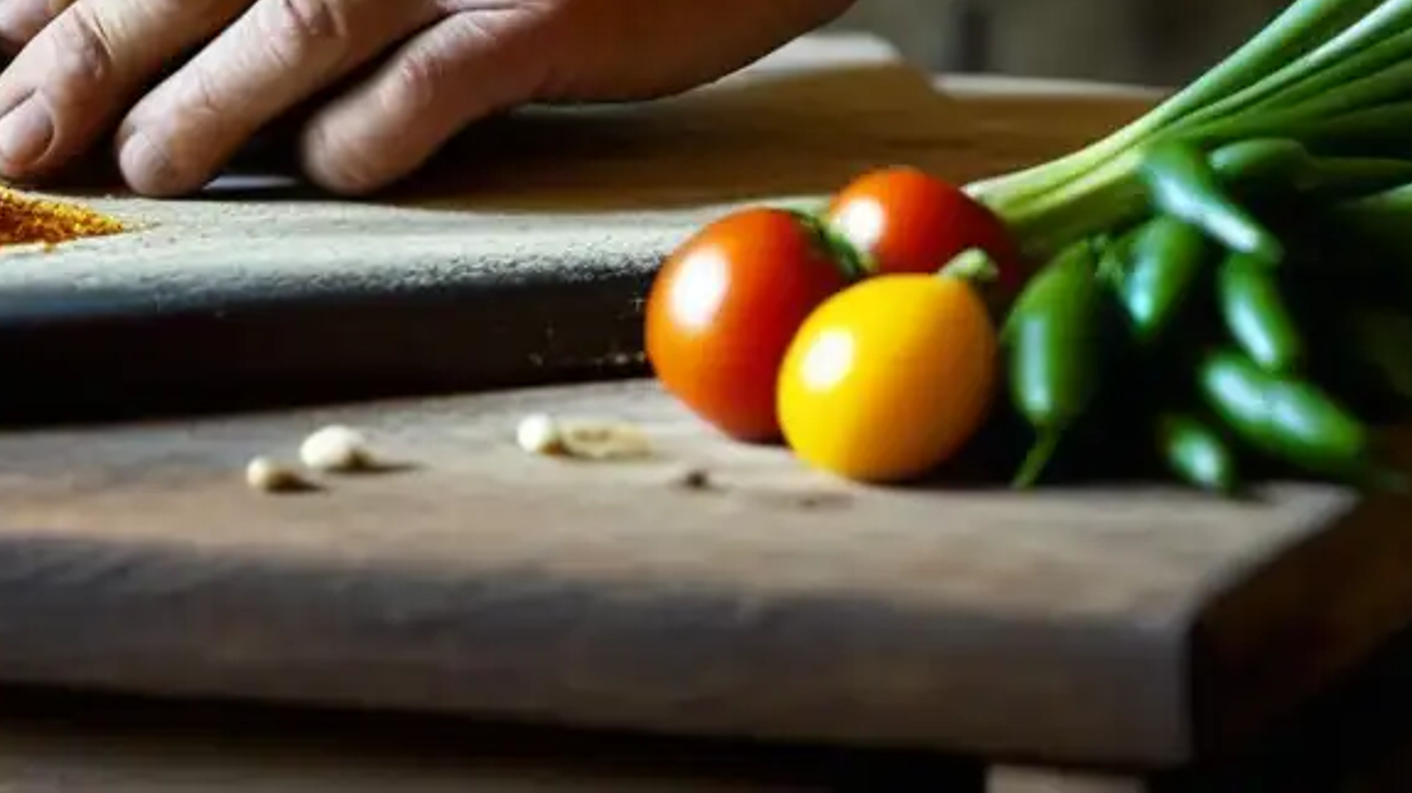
The breadth of the green chili pepper at (1057, 352) is about 2 cm.
The image puts the red cherry tomato at (737, 313) at a depth of 90 cm.
In this image, the depth of the green chili pepper at (1057, 352) is roughly 87 cm.
At full length, the red cherry tomato at (737, 313) measures close to 4 cm.
